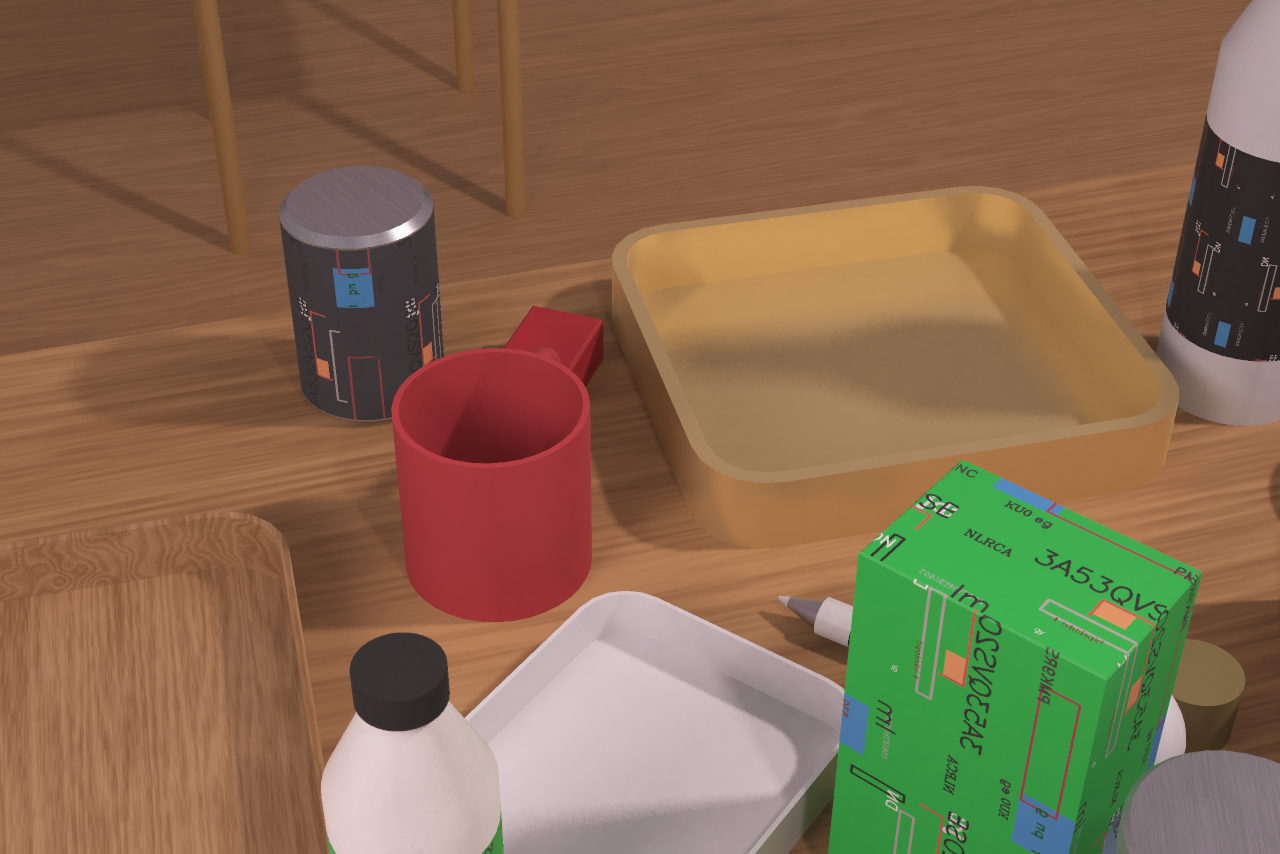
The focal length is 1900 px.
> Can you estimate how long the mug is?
12.2 cm.
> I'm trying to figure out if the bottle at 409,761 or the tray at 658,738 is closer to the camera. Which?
The bottle.
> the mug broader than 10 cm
No.
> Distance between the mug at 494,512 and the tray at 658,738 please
11.7 cm.
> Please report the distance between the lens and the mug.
80.3 cm.
